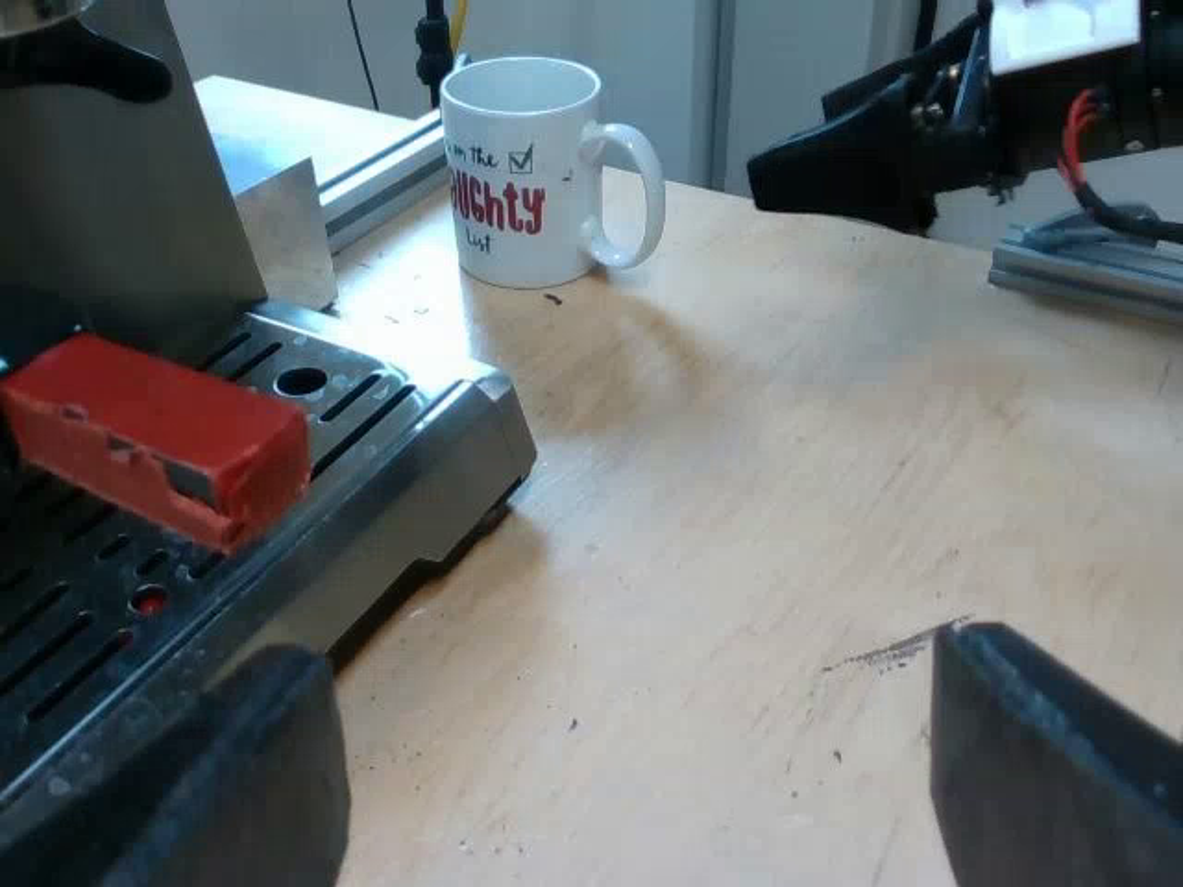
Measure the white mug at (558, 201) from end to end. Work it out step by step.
True size ≈ 11.9 cm
Opposite edges: (542, 57), (568, 279)
Apparent size = √((568 - 542)² + (279 - 57)²) = 224 px
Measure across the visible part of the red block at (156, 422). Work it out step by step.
True size ≈ 2.4 cm
Opposite edges: (127, 509), (176, 365)
Apparent size = √((176 - 127)² + (509 - 365)²) = 152 px
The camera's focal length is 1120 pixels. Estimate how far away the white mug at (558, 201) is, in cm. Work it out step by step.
Depth = focal length · true size / apparent size = 1120 · 11.9 / 224 = 59.5 cm
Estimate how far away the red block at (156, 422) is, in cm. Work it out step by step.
Depth = focal length · true size / apparent size = 1120 · 2.4 / 152 = 17.7 cm
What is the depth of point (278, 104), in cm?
80.5
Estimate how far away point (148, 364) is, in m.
0.183
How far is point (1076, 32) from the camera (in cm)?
37.7
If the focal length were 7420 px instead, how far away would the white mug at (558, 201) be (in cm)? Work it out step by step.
Depth = focal length · true size / apparent size = 7420 · 11.9 / 224 = 394.2 cm
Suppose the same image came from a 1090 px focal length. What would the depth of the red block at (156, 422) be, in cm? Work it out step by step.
Depth = focal length · true size / apparent size = 1090 · 2.4 / 152 = 17.2 cm
